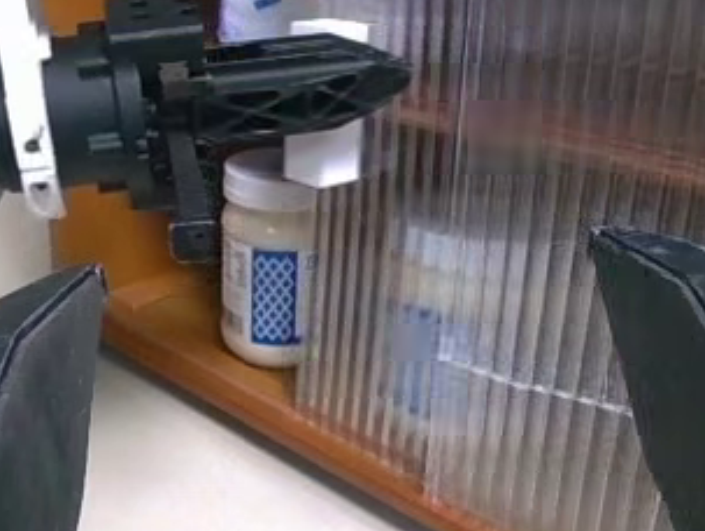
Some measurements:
### Guess how far point <105, 161> is from the lens. Answer in inches. Roughly is fine.
11 inches

### Guess how far point <394, 427> is from the lens. Answer in inches. Roughly is fine.
13 inches

### Guess how far point <336, 154> is from the lens. Answer in inches. Roughly is fine.
12 inches

### Guess how far point <373, 478> is from the lens. Answer in inches. Roughly is fine.
14 inches

